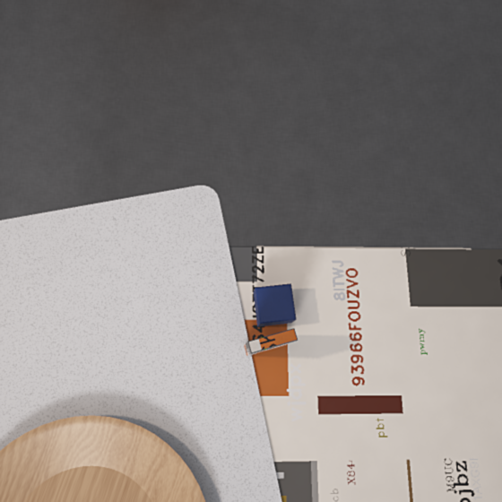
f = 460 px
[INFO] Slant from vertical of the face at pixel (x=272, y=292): 90 deg
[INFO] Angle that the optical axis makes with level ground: 75 deg
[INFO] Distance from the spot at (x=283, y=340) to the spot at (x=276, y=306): 2.2 inches
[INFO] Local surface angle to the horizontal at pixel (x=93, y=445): 18 deg
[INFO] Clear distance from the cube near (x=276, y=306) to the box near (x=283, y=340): 0.4 inches
